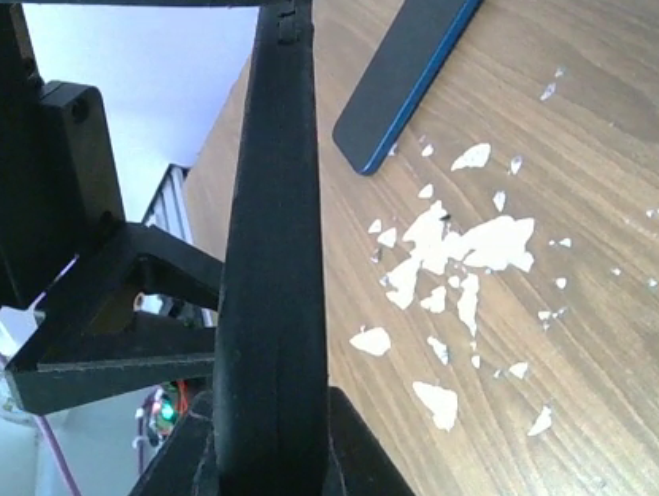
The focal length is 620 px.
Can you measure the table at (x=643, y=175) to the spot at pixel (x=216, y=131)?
53.2 cm
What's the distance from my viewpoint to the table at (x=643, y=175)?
26.1 cm
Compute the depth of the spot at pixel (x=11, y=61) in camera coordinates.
14.6 cm
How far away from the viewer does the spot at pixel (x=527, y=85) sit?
32.6 cm
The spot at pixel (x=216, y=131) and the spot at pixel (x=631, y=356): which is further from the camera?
The spot at pixel (x=216, y=131)
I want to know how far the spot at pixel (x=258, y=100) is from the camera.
9.9 cm
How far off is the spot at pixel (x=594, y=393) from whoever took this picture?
25.5 cm
